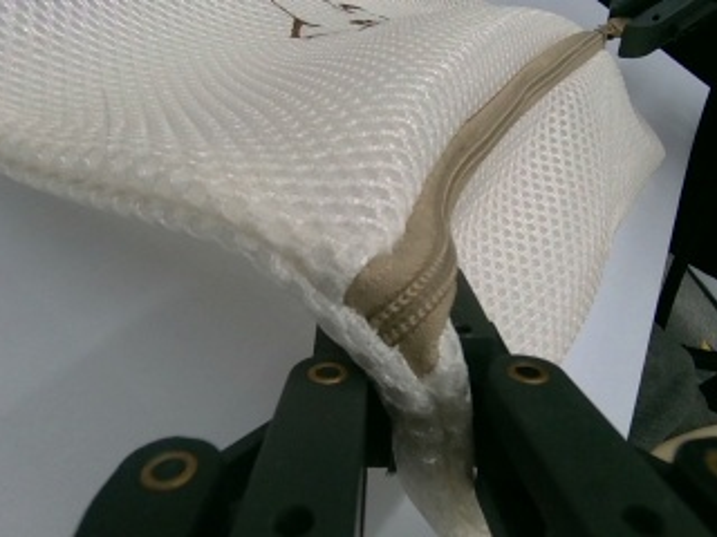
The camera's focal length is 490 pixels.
Query: From where this photo was taken, how far away is pixel (673, 415) in cm?
Result: 28.9 centimeters
Query: From where this photo was taken, how far away is pixel (36, 432) in cm?
Result: 9.3 centimeters
Query: From where this photo was taken, how far away is pixel (173, 184) in cm?
Result: 7.8 centimeters
Query: From where this photo was taken, how far away is pixel (684, 70) in cm?
Result: 39.6 centimeters
Query: From where this photo was taken, how far away is pixel (453, 361) in cm?
Result: 7.6 centimeters
Query: From where this photo was taken, how far away is pixel (106, 497) in cm?
Result: 5.1 centimeters
Query: How much distance separates the camera from pixel (216, 296) in cm?
Result: 12.4 centimeters
